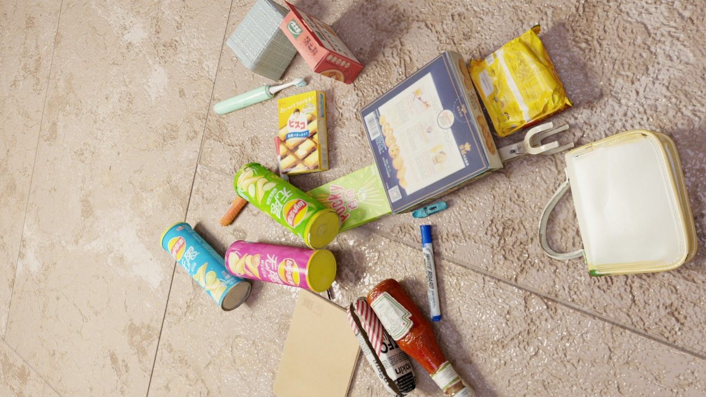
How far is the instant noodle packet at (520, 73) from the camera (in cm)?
69.2
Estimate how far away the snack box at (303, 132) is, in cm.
90.0
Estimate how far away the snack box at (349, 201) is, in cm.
84.6
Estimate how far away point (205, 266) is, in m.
0.967
